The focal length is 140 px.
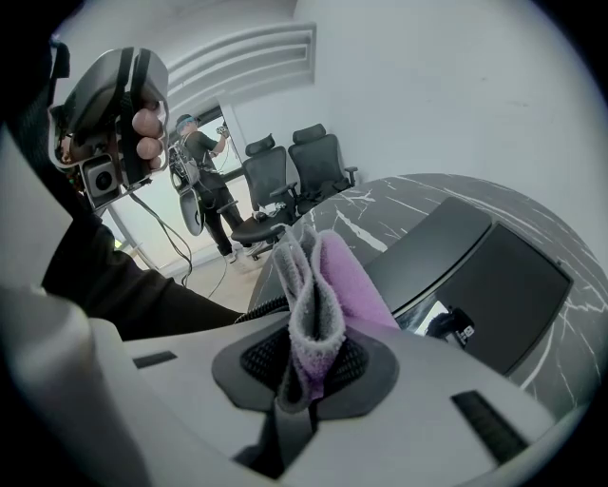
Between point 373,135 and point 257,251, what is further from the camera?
point 257,251

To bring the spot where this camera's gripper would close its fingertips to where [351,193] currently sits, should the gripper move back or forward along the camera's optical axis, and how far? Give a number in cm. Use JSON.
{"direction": "forward", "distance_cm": 32.4}

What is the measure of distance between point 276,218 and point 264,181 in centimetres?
44.5

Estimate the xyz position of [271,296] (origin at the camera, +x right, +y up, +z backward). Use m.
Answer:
(-0.051, -0.078, -0.195)

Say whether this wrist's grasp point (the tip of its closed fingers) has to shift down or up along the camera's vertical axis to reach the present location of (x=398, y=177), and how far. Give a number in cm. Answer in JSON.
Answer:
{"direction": "up", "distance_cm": 28.5}

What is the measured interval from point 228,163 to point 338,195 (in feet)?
6.095

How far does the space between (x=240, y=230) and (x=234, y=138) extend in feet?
3.367

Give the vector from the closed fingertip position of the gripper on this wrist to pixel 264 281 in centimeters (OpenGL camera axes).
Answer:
(-6.3, -1.2, -12.0)

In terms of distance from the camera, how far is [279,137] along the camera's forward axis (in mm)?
1319

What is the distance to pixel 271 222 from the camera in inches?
44.26

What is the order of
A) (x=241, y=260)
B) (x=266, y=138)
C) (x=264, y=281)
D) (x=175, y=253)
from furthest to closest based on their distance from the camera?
(x=175, y=253) → (x=241, y=260) → (x=266, y=138) → (x=264, y=281)

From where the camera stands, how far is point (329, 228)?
0.986ft

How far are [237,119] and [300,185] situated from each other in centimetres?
100.7

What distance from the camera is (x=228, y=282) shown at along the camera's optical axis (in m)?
1.386

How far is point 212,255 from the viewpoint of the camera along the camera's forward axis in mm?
1843

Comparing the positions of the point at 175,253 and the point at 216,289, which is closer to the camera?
the point at 216,289

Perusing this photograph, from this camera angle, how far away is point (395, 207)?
293 mm

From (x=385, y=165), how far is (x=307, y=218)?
2.787ft

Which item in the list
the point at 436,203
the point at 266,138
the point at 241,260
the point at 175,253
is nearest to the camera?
the point at 436,203

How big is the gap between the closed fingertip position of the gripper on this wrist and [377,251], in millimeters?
159

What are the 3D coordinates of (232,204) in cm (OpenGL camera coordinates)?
(-69.7, 35.0, -122.7)

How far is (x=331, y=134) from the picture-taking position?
4.119ft

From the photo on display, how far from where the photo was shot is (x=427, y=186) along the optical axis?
33.3cm

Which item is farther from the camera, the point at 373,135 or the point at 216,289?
the point at 216,289

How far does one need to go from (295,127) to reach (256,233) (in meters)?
1.195

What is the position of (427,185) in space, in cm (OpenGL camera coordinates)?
(35.9, 17.0, -34.1)

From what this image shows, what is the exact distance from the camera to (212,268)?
1.692 meters
